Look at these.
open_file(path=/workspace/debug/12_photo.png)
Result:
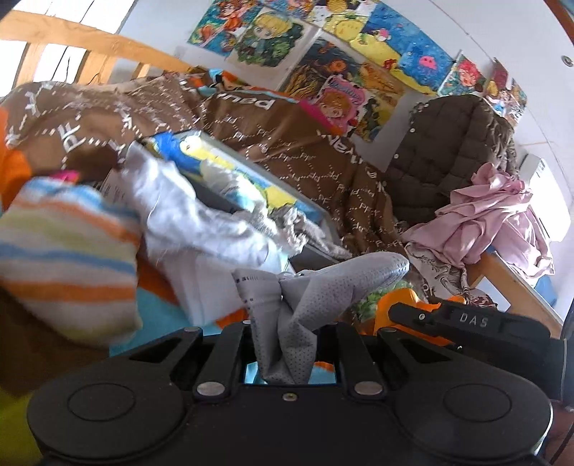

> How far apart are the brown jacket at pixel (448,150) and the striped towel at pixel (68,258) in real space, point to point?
1078 mm
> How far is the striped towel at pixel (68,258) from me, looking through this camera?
119 mm
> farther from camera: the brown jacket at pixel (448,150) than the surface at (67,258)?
yes
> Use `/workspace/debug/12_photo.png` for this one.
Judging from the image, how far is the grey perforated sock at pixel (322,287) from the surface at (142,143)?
343 mm
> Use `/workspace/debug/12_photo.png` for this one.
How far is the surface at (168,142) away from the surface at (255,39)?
1016 mm
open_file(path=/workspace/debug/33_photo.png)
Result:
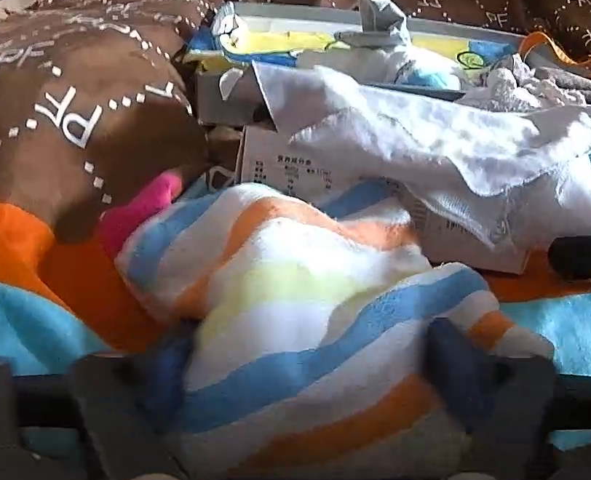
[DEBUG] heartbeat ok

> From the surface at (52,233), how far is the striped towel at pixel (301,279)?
110 mm
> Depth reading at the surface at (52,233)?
194 mm
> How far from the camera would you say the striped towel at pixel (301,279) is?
138 mm
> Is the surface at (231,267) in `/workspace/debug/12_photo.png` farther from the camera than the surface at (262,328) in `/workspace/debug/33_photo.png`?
yes
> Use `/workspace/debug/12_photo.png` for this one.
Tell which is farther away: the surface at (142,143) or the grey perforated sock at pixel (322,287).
the surface at (142,143)
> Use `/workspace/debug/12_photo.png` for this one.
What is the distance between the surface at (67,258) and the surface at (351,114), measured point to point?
1305 mm
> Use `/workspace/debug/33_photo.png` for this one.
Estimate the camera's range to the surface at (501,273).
206 mm
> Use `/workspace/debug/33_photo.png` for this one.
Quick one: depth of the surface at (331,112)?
208 mm
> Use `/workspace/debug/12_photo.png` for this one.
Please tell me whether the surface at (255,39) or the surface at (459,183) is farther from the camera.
the surface at (255,39)
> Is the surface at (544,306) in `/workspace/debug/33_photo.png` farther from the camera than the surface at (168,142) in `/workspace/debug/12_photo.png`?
no
